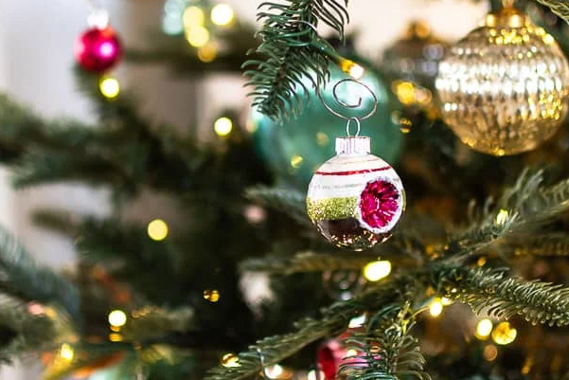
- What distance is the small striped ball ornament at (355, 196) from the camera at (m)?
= 0.748
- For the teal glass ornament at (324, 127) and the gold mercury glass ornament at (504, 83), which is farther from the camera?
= teal glass ornament
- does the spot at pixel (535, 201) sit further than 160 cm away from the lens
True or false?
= false
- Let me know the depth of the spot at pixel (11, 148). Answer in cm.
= 118.0
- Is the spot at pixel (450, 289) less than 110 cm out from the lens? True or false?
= true
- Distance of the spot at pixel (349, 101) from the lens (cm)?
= 97.4
